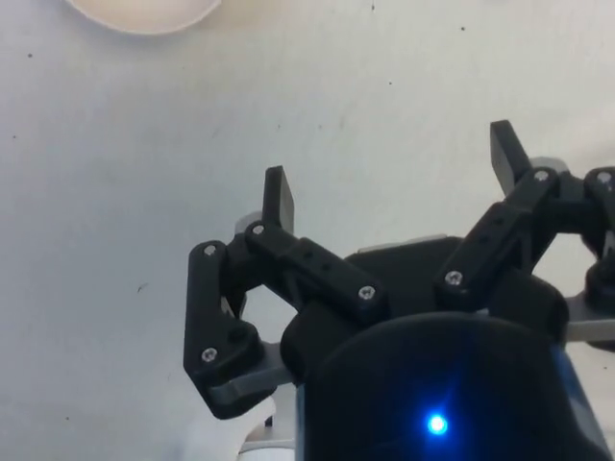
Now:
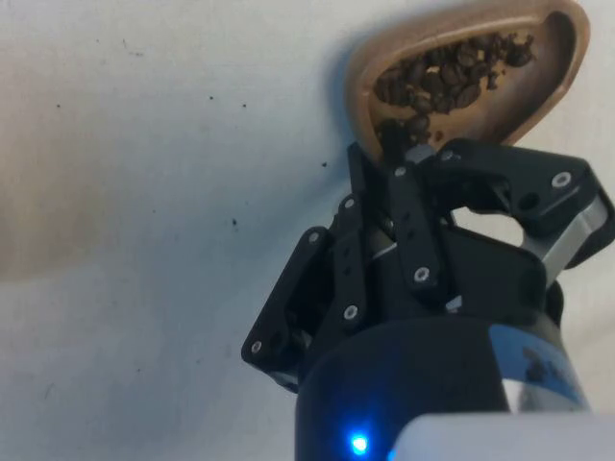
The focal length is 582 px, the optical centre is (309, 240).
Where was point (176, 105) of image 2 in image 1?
out of view
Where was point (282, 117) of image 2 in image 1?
out of view
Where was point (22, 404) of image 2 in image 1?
[195, 144]
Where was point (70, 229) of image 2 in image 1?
out of view
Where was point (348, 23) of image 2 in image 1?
out of view
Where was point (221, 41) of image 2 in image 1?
out of view
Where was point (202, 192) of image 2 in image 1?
out of view
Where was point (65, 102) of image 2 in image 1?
out of view
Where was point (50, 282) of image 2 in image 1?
[244, 39]
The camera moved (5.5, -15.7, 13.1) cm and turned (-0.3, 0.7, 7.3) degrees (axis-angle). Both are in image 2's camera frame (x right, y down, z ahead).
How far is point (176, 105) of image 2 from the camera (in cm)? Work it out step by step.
In image 1: out of view, so can't triangulate
Depth ~ 23.9 cm
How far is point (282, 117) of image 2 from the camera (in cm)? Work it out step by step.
In image 1: out of view, so can't triangulate
Depth ~ 24.9 cm
